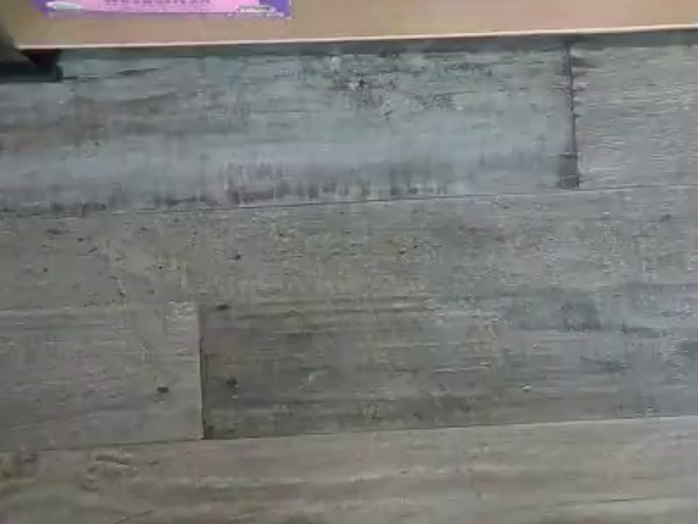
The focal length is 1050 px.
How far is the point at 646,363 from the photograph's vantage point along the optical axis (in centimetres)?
65.4

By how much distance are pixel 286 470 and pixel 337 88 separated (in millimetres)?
239

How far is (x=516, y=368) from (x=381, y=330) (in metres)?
0.086

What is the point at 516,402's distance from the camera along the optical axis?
65.2cm

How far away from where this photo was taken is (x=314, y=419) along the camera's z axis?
65.1 centimetres

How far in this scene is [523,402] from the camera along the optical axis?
0.652m

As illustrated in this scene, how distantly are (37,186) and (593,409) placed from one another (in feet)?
1.213

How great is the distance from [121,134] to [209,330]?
5.31 inches

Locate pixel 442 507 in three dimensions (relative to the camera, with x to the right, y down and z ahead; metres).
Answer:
(0.057, 0.149, 0.650)

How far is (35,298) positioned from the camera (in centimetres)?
65.4

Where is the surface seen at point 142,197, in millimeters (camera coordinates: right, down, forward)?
(-129, -40, 657)

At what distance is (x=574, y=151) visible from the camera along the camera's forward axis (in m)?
0.659

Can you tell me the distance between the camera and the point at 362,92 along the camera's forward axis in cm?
66.1

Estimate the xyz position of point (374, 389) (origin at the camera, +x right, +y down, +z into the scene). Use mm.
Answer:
(16, 79, 652)

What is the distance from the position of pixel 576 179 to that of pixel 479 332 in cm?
11.3

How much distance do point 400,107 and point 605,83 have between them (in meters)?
0.129

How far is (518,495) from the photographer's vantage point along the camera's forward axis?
25.58 inches

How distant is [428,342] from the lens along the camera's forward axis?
0.653m
